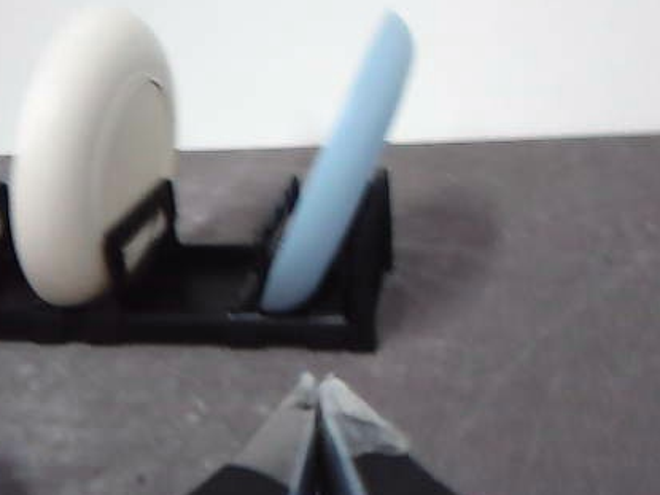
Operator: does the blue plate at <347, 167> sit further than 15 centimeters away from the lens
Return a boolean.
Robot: True
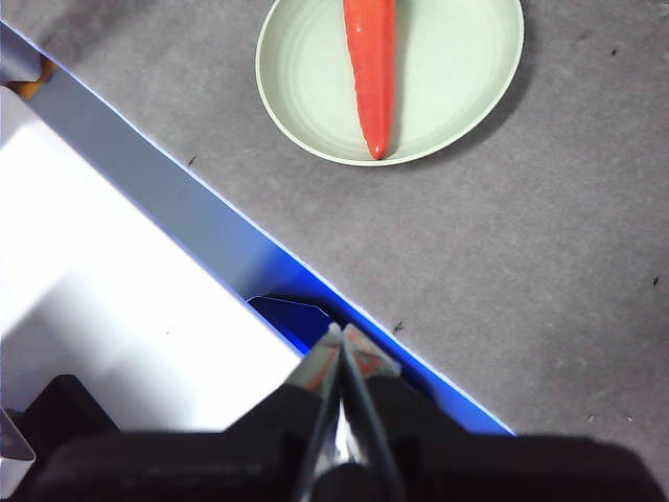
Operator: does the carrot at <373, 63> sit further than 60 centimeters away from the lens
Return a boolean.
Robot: False
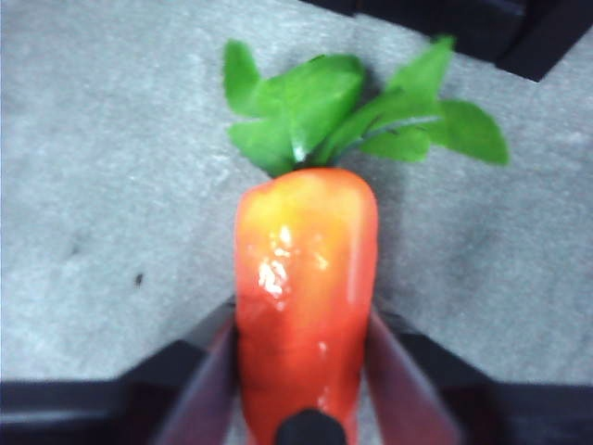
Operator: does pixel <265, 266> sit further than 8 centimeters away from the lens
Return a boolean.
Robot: True
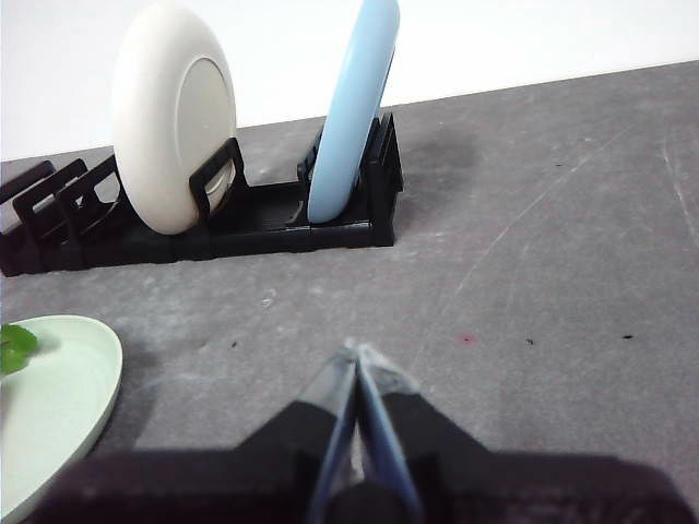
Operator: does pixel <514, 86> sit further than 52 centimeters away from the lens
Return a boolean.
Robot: True
